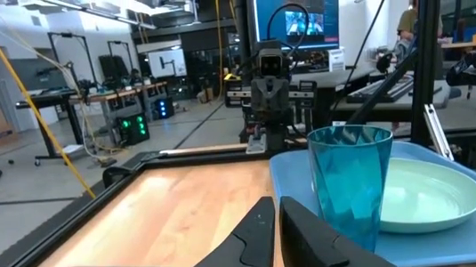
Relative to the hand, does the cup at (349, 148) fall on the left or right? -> right
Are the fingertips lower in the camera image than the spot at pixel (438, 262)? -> no
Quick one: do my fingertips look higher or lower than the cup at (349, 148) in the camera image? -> lower
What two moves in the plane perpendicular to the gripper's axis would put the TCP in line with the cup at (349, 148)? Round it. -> right: 9 centimetres, then down: 3 centimetres
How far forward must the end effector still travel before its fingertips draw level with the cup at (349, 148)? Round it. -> 18 centimetres
